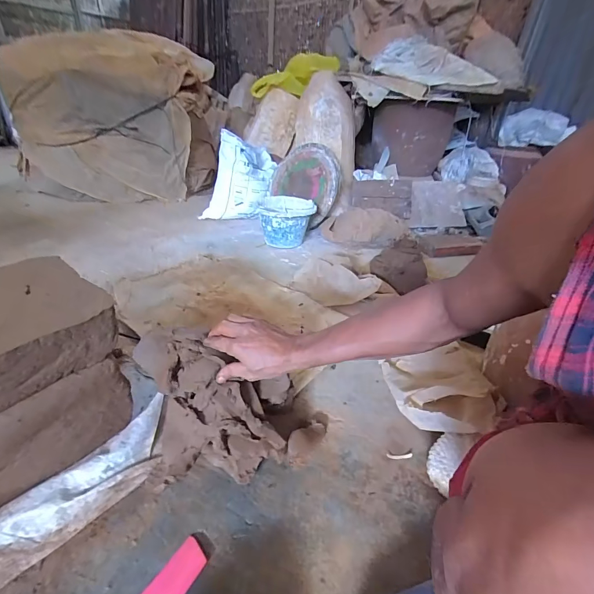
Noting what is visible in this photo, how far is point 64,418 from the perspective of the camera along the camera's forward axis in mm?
516

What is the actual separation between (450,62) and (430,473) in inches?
66.61

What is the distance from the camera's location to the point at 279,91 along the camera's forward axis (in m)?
1.853

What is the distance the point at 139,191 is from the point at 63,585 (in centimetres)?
181.6

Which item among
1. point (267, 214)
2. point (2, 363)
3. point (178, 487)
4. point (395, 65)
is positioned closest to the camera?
point (2, 363)

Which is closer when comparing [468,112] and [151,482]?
[151,482]

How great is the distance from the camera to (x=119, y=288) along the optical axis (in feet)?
3.441

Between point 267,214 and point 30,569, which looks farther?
point 267,214

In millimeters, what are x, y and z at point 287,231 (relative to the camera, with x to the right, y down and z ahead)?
(-37, -258, 1344)

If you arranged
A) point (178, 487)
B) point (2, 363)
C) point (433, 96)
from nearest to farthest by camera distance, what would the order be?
point (2, 363)
point (178, 487)
point (433, 96)

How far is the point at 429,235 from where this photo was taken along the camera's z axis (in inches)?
63.07

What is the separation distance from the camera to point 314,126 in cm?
156.8

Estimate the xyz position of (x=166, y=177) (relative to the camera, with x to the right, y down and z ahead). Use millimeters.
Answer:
(-746, -678, 1953)

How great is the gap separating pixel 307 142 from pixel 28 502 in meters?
1.532

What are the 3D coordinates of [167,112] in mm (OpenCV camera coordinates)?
(-717, -1021, 1898)

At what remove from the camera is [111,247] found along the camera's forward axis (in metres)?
1.324

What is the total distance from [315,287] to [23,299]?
29.82 inches

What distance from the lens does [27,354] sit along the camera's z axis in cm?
43.9

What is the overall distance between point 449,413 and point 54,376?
0.662 m

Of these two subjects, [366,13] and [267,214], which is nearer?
[267,214]

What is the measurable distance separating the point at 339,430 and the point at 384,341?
0.966 feet

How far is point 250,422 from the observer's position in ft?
1.803

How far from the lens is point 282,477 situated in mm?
573
